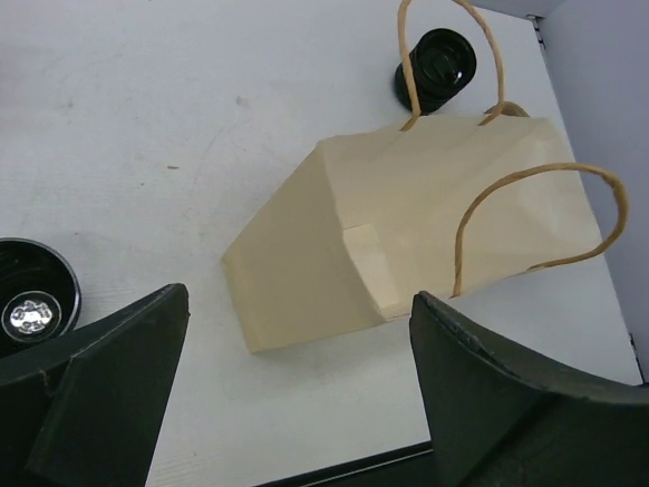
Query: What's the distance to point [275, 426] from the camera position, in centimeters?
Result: about 45.8 centimeters
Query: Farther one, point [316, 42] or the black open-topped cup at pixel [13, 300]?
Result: point [316, 42]
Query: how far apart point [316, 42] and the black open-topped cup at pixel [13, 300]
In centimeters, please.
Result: about 49.6 centimeters
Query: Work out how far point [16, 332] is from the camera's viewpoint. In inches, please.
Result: about 14.3 inches
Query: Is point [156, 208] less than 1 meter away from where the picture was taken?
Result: yes
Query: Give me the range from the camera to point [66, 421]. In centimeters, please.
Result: about 7.6 centimeters
